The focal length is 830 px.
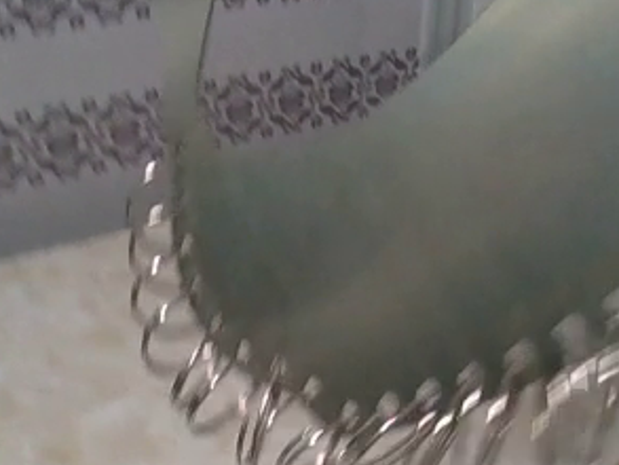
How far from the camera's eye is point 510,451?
496 millimetres

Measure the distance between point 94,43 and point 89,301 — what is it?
24.0 centimetres

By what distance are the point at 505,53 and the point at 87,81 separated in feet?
2.269

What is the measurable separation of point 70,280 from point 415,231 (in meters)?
0.593

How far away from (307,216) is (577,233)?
0.168ft

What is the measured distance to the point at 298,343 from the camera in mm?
159

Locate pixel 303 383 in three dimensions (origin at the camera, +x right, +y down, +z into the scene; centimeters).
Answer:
(-0.1, 3.0, 16.1)

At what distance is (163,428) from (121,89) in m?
0.375

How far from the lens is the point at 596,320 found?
11.8cm

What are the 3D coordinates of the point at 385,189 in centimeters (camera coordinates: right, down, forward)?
(1.3, -0.7, 13.9)

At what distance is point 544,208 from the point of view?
121mm

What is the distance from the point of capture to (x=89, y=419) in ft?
1.728

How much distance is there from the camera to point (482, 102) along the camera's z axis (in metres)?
0.126

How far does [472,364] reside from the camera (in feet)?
0.441

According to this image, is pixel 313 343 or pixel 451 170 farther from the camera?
pixel 313 343

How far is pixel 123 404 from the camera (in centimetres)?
54.0

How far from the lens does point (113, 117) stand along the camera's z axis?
0.790 metres

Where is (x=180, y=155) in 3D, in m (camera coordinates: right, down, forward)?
(-0.025, -0.015, 0.168)

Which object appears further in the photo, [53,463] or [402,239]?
[53,463]

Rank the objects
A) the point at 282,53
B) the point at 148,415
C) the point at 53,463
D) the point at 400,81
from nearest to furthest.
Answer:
the point at 53,463 → the point at 148,415 → the point at 282,53 → the point at 400,81

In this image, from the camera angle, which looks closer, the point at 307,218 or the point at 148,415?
the point at 307,218

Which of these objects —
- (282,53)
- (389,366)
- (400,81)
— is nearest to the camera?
(389,366)

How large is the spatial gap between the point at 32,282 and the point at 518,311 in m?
0.620
